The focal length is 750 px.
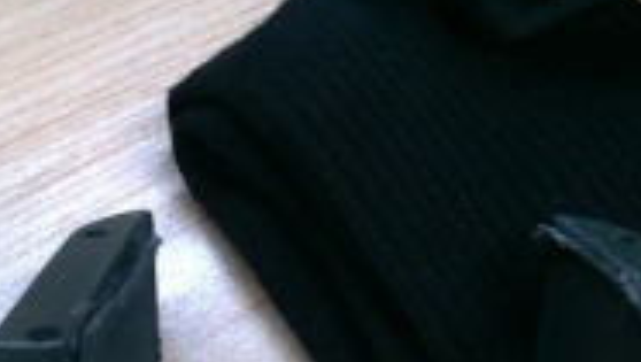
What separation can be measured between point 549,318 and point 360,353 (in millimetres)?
24

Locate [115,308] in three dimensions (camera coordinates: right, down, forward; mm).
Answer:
(-21, 13, 74)

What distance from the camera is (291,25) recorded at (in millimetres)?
108

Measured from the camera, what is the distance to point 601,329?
82 mm

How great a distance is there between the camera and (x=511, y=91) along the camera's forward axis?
4.47 inches

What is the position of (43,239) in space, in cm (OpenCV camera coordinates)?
(-4.2, 0.9, 11.1)

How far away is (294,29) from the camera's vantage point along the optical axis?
10.7cm

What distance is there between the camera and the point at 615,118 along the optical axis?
0.12 meters

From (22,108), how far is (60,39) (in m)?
0.02

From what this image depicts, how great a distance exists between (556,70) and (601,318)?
49mm

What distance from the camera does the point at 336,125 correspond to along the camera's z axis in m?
0.10

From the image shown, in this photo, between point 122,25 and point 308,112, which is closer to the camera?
point 308,112

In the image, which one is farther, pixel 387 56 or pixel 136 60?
pixel 136 60

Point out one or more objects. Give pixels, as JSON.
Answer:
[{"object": "black sock", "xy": [580, 201]}]

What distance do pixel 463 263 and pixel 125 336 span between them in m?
0.04

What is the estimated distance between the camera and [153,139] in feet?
0.41

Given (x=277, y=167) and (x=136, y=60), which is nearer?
(x=277, y=167)

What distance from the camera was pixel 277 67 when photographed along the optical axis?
0.10m
